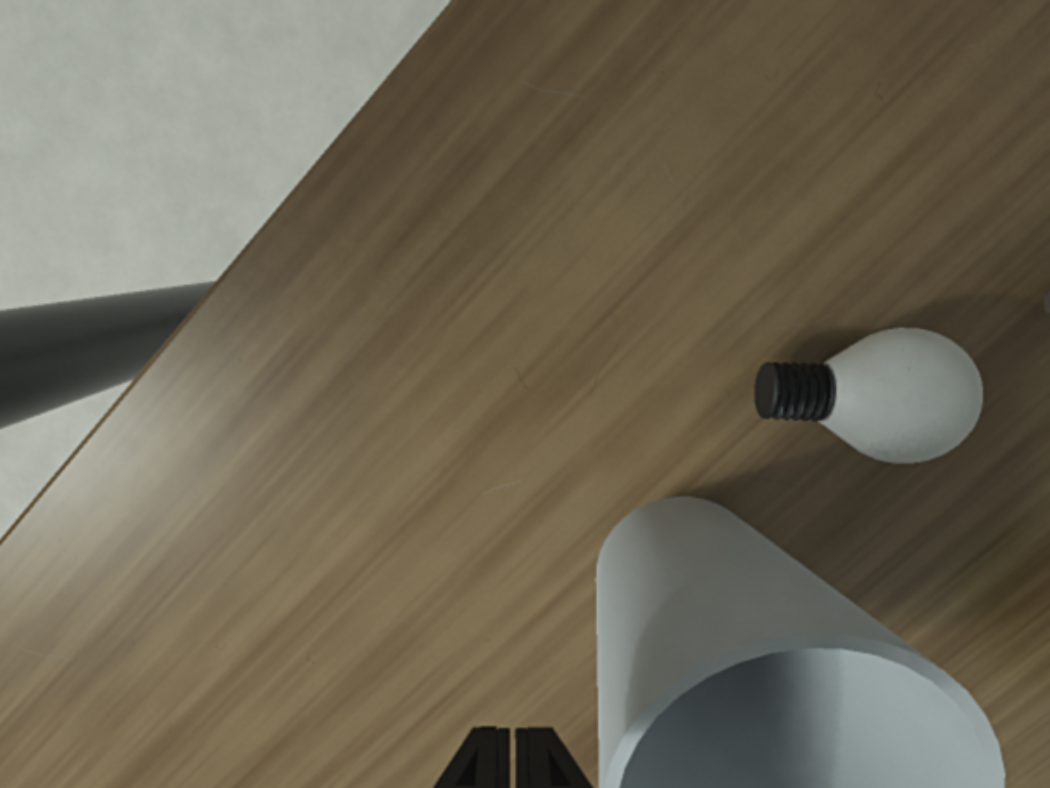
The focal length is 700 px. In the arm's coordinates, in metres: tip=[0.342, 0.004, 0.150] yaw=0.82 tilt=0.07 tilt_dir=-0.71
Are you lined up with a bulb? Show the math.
Bulb: pixel (881, 394)
Spot straight below the gripper: (510, 524)
Error right in the image: about 0.099 m
Error up in the image: about 0.050 m
Image right, in the arm's axes = (cos(yaw), sin(yaw)) = (cos(0.82), sin(0.82)) = (0.682, 0.731)
Image up, in the arm's axes = (-sin(yaw), cos(yaw)) = (-0.731, 0.682)
Move = error right * image right + error up * image up = 0.099 * (0.682, 0.731) + 0.050 * (-0.731, 0.682) = (0.031, 0.106) m
Goal = tip + move = (0.342, 0.004) + (0.031, 0.106) = (0.373, 0.110) m
Distance to move = sqrt(0.031^2 + 0.106^2) = 0.110 m
Lined up (within 0.02 m)? 0.110 >= 0.02, so no
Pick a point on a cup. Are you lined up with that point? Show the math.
Cup: pixel (769, 709)
Spot straight below the gripper: (510, 524)
Error right in the image: about 0.074 m
Error up in the image: about -0.040 m
Image right, in the arm's axes = (cos(yaw), sin(yaw)) = (cos(0.82), sin(0.82)) = (0.682, 0.731)
Image up, in the arm's axes = (-sin(yaw), cos(yaw)) = (-0.731, 0.682)
Move = error right * image right + error up * image up = 0.074 * (0.682, 0.731) + (-0.040) * (-0.731, 0.682) = (0.080, 0.027) m
Goal = tip + move = (0.342, 0.004) + (0.080, 0.027) = (0.422, 0.031) m
Distance to move = sqrt(0.080^2 + 0.027^2) = 0.084 m
Lined up (within 0.02 m)? 0.084 >= 0.02, so no
